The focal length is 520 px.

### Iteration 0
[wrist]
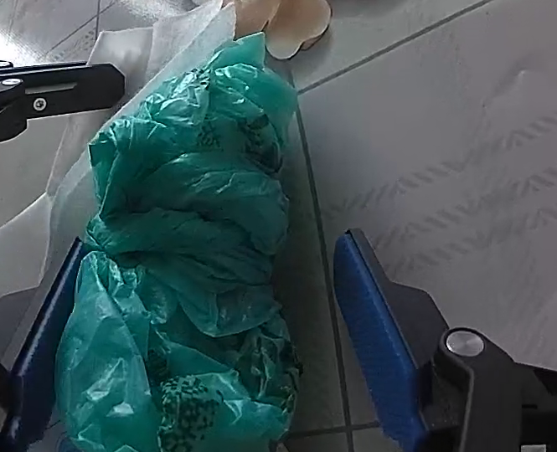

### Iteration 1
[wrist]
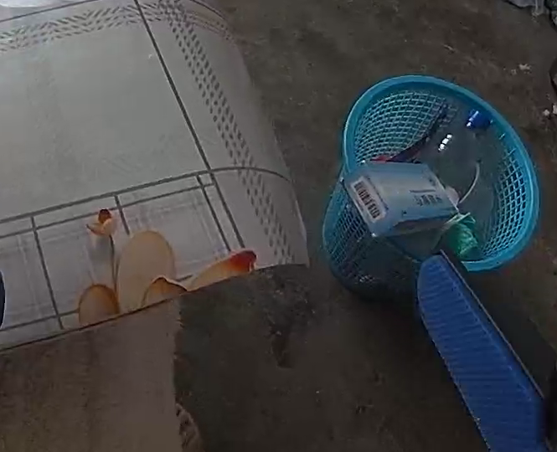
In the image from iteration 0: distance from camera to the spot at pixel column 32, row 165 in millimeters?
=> 232
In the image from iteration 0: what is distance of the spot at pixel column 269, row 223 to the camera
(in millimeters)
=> 114
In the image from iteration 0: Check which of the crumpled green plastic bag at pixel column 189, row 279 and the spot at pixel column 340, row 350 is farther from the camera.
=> spot at pixel column 340, row 350
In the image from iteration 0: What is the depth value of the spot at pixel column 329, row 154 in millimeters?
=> 147
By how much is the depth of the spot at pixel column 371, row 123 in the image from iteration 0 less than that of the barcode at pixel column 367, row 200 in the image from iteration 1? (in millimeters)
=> 324
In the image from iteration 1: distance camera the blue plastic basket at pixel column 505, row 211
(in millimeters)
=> 600
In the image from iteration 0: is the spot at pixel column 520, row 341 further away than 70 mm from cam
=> Yes.
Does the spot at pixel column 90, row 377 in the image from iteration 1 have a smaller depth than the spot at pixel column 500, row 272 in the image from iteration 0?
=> No.
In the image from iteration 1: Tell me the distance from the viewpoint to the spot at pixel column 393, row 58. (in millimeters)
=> 917
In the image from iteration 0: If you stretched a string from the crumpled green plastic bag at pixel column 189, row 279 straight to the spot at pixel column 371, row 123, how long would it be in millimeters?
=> 69
